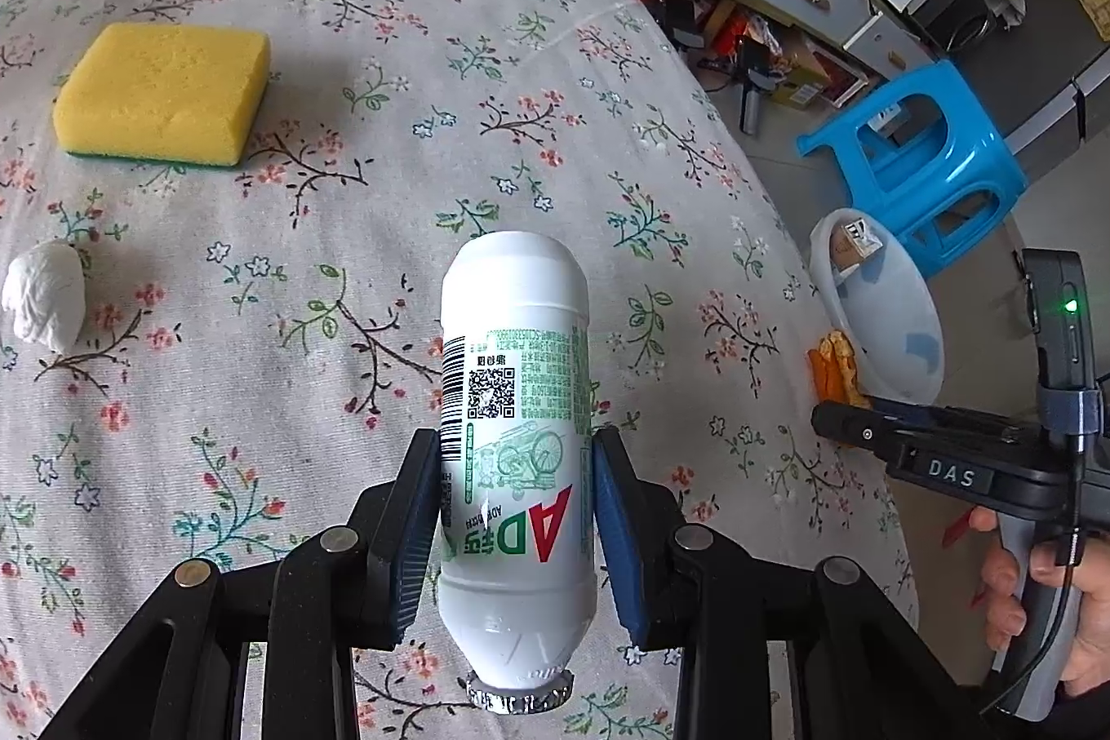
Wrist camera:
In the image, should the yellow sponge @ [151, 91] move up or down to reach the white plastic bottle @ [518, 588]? down
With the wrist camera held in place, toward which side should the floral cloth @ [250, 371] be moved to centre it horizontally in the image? right
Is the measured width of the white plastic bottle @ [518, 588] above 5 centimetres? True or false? false
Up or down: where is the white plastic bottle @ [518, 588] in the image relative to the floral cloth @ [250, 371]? down
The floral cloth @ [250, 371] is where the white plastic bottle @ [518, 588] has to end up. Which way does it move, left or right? left
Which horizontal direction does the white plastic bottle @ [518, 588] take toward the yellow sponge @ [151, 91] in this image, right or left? left
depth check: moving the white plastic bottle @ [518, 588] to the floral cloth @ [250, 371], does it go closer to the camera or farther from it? farther
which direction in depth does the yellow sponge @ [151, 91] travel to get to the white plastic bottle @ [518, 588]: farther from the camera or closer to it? closer
